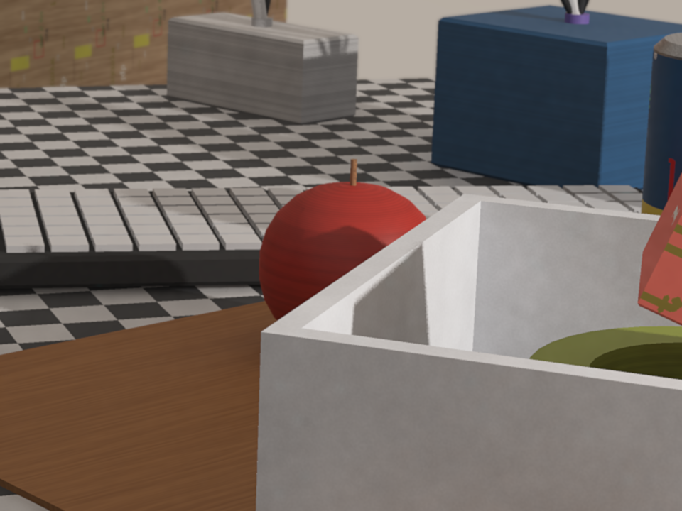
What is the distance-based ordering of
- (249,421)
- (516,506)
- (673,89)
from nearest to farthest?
(516,506), (249,421), (673,89)

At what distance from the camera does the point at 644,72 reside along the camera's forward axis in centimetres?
112.6

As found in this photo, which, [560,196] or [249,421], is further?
[560,196]

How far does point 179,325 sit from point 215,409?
0.352 feet

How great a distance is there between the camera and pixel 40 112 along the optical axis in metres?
1.307

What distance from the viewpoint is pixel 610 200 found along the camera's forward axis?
1.029 meters

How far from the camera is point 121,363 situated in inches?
31.29

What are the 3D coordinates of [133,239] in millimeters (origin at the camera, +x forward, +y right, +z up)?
(928, -92, 7)

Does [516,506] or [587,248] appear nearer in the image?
[516,506]

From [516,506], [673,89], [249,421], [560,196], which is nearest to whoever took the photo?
[516,506]

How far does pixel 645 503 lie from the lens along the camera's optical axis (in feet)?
1.807

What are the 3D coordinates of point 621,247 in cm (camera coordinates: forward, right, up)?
(73.6, 9.9, 0.3)

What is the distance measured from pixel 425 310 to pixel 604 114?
1.414ft

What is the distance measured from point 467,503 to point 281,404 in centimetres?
5.9

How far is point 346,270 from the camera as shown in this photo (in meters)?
0.784

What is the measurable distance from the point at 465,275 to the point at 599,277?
0.048 m

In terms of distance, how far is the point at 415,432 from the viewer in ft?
1.865

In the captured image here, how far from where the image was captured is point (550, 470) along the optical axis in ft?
1.830

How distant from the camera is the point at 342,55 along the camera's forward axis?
1.309 meters

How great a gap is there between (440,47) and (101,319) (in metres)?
0.376

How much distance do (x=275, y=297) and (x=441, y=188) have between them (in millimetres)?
256

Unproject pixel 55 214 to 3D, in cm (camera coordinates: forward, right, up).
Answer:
(95.5, -13.1, 1.9)
